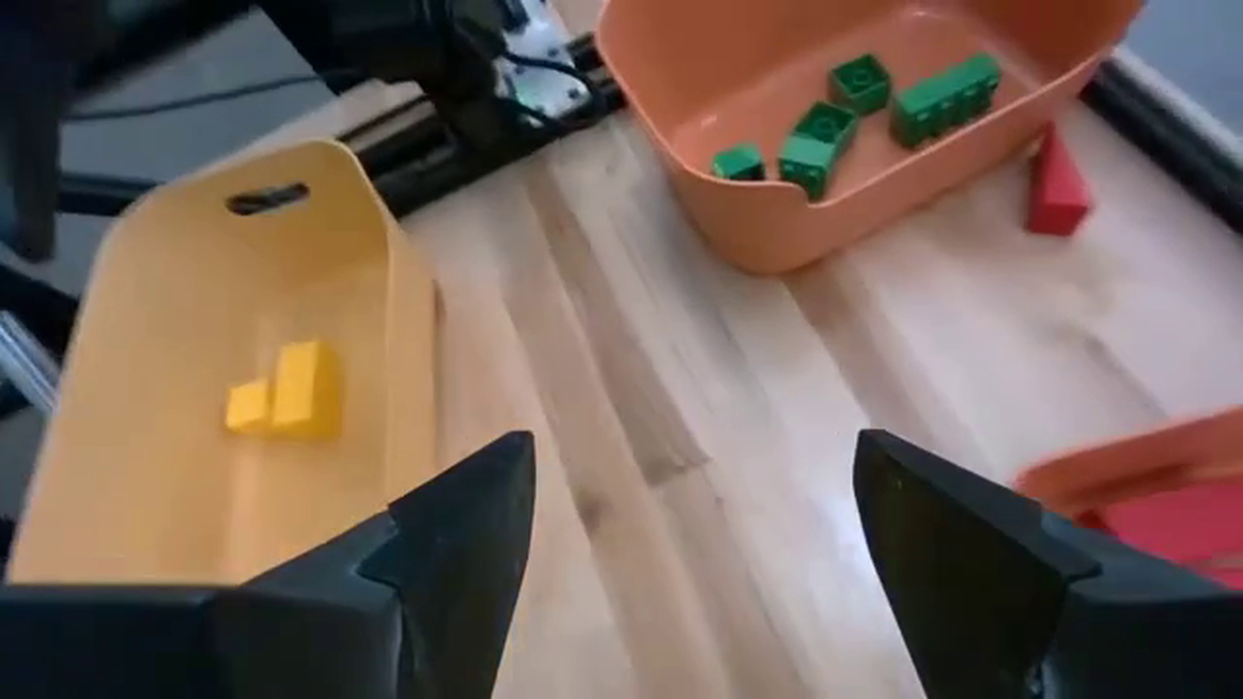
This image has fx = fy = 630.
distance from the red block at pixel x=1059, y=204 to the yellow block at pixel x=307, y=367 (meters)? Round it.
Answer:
About 0.48 m.
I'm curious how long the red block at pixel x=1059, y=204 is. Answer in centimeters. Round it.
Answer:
About 5 cm.
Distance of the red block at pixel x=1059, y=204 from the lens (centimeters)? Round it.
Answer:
About 35 cm.
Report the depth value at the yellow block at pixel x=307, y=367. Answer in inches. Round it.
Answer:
About 17 in.
